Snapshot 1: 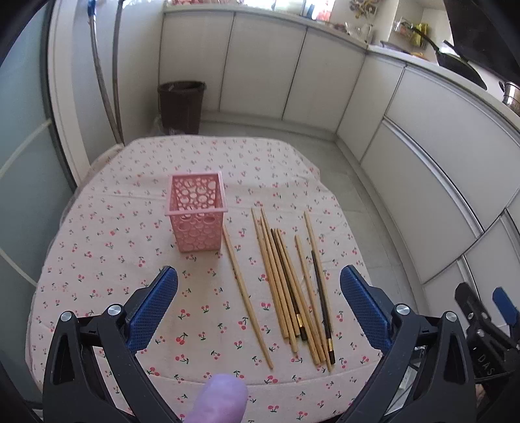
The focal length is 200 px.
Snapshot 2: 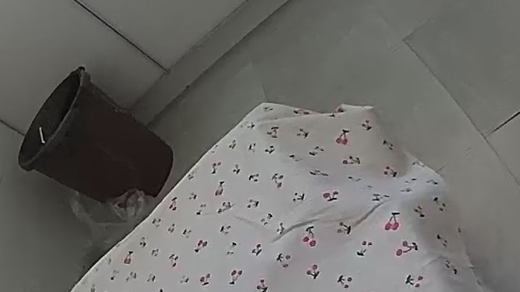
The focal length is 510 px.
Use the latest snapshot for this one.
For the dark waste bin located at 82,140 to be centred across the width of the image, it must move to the right.
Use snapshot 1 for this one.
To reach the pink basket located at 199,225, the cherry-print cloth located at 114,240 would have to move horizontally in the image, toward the right.
